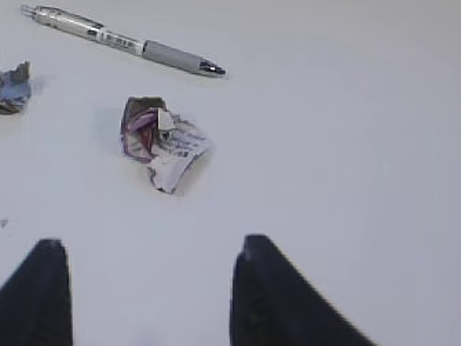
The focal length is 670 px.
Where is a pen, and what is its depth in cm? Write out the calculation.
Location: (66, 22)
Endpoints: (21, 6), (223, 74)
Apparent span = √((223 − 21)² + (74 − 6)²) = 213 px
Actual span ≈ 15.2 cm
Distance from the camera = focal length × actual span / apparent span = 670 × 15.2 / 213 = 47.8 cm
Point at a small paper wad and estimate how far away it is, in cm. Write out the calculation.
Location: (158, 139)
Endpoints: (124, 113), (188, 167)
Apparent span = √((188 − 124)² + (167 − 113)²) = 84 px
Actual span ≈ 4.8 cm
Distance from the camera = focal length × actual span / apparent span = 670 × 4.8 / 84 = 38.3 cm
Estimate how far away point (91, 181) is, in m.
0.391
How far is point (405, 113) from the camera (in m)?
0.422
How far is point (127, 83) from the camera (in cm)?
43.7
